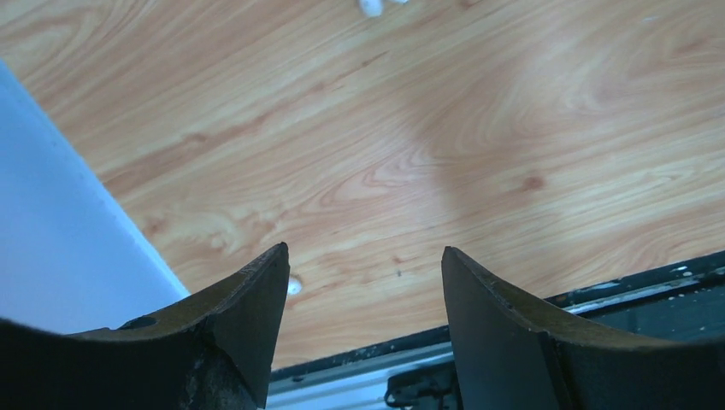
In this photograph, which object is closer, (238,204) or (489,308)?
(489,308)

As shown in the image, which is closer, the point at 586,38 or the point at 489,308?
the point at 489,308

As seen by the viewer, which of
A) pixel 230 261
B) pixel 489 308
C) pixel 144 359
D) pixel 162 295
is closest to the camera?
pixel 144 359

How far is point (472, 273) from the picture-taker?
0.352 ft

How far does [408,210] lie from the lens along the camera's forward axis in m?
0.311

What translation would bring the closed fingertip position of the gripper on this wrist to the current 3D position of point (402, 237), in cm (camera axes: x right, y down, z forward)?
(3.0, 0.7, 17.4)

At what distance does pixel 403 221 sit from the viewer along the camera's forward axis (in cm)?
31.6

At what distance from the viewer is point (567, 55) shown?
9.70 inches

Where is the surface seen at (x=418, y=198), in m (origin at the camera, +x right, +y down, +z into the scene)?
(0.040, -0.008, 0.305)

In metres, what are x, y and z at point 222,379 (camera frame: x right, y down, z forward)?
(-0.032, 0.037, 0.079)

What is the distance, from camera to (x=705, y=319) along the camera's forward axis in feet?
1.077

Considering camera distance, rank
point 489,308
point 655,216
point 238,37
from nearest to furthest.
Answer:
1. point 489,308
2. point 238,37
3. point 655,216

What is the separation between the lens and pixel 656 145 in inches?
10.48

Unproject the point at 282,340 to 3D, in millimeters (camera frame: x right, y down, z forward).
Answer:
(-93, 142, 395)

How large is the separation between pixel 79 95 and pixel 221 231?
0.157 metres

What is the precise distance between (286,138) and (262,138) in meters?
0.021

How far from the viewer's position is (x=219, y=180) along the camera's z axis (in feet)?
1.042

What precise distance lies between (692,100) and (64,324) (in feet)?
1.718

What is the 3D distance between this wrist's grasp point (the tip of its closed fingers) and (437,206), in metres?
0.168

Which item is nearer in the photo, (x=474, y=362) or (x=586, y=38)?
(x=474, y=362)

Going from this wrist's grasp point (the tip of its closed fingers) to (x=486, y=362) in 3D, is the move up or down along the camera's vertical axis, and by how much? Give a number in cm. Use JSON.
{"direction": "down", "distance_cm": 2.2}

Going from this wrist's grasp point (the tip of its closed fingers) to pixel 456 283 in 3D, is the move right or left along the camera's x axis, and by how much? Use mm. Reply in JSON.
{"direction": "right", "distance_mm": 30}

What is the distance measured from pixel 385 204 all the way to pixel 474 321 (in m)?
0.211

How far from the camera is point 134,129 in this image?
0.305 metres

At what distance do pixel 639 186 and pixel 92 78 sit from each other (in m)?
0.436

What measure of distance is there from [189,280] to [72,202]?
5.27 inches

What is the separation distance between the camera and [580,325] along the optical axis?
0.243ft
